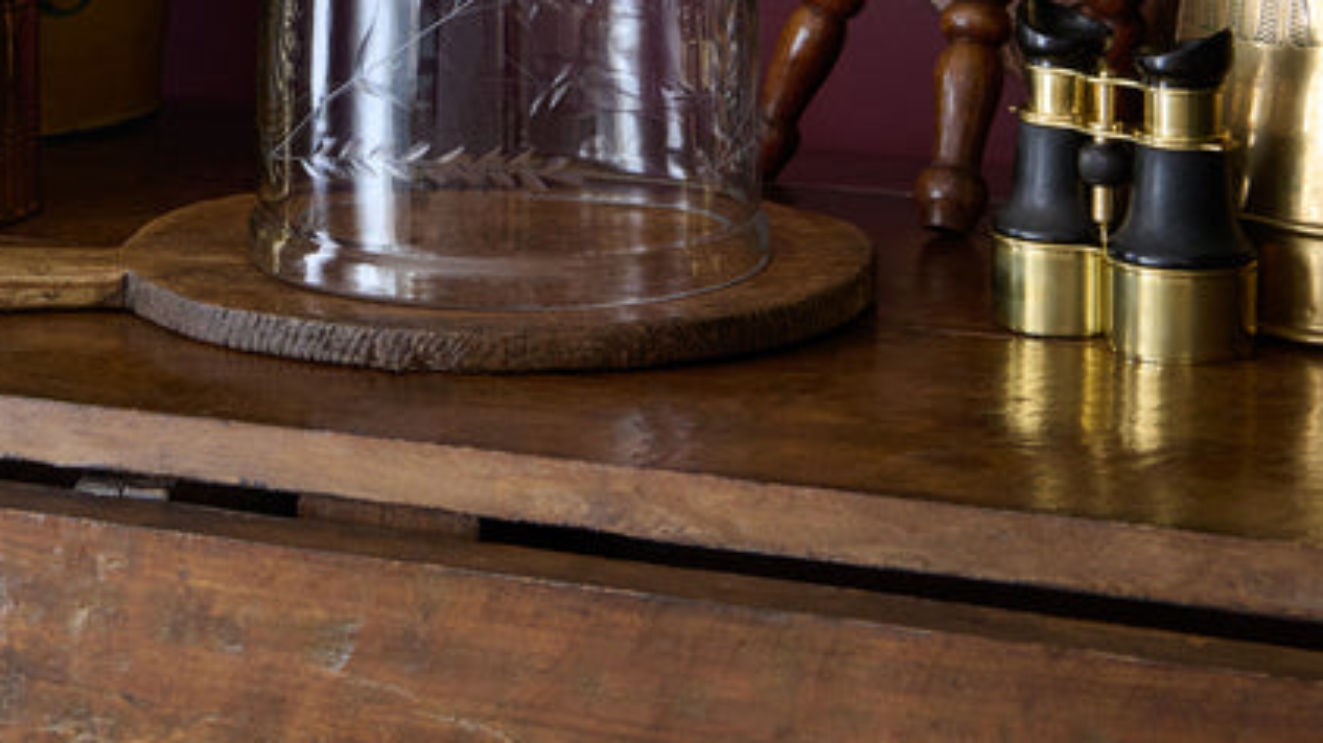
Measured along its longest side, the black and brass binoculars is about 0.13 metres.
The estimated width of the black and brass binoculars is 0.09 metres.
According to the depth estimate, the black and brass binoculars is 1.51 metres from the camera.
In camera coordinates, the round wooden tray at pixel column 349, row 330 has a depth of 1.47 metres.
